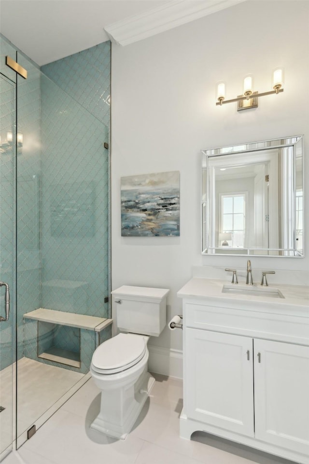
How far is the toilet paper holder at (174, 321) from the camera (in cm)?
153.1
